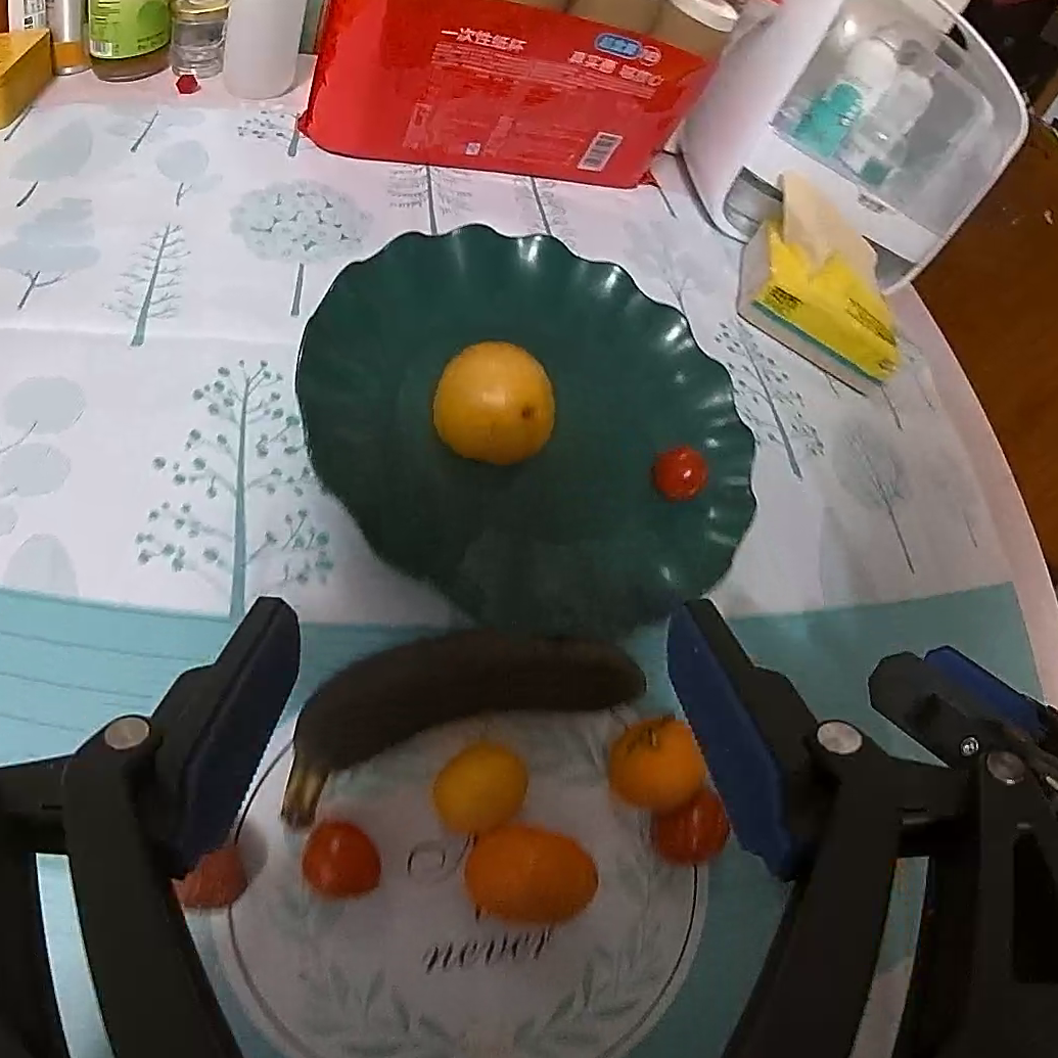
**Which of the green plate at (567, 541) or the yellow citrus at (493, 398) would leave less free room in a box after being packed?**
the green plate

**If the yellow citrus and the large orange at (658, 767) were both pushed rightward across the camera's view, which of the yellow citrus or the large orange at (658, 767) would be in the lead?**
the large orange

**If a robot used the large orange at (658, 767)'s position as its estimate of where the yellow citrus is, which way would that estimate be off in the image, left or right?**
right

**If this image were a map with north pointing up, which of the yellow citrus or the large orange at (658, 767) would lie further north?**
the yellow citrus

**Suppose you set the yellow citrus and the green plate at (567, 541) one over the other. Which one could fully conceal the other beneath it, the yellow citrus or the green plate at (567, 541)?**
the green plate

